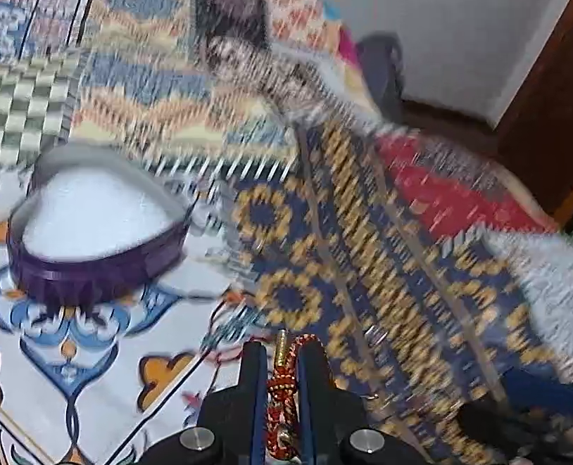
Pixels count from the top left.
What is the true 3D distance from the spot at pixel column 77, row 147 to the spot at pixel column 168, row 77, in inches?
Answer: 5.1 inches
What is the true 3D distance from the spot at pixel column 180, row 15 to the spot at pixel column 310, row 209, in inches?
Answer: 19.1 inches
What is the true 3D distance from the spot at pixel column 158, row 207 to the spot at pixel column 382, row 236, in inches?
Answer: 6.6 inches
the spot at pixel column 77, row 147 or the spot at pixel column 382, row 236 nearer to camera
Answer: The spot at pixel column 77, row 147
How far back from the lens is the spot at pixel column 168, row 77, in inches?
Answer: 13.4 inches
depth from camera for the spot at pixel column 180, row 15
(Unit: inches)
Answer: 24.3 inches
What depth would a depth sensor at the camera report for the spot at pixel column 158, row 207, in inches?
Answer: 9.5 inches
